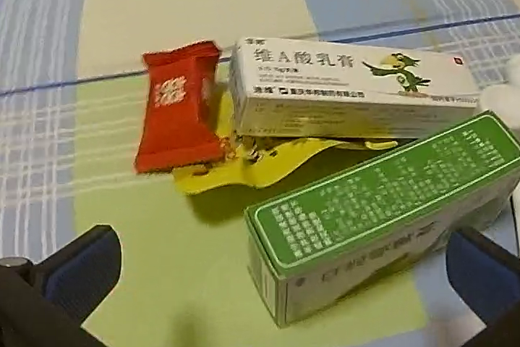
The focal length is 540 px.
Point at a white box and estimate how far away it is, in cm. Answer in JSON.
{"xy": [289, 86], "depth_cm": 23.7}
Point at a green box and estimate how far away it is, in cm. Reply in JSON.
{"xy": [381, 214], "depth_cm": 18.8}
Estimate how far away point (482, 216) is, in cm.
22.6
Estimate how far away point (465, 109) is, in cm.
26.0
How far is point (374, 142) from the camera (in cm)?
26.7
